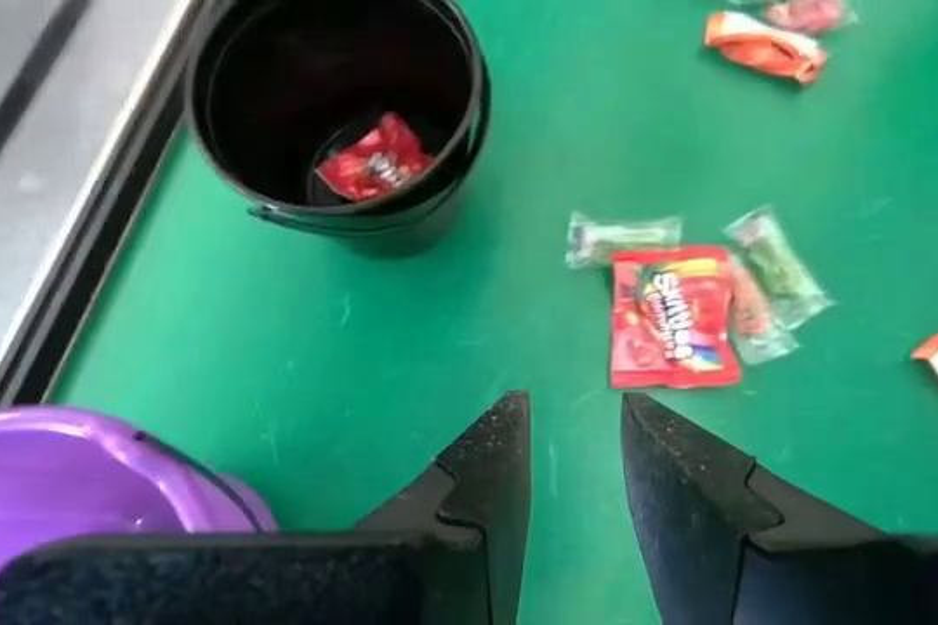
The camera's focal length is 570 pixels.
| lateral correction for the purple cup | Left |
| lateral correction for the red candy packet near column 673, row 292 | Right |
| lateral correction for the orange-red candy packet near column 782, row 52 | Right |
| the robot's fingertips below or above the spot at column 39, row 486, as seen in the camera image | Above |
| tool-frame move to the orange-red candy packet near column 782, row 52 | Right: 17.1 centimeters / up: 9.7 centimeters / forward: 34.3 centimeters |
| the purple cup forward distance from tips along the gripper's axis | 13.3 centimeters |
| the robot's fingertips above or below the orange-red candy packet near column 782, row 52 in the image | Below |
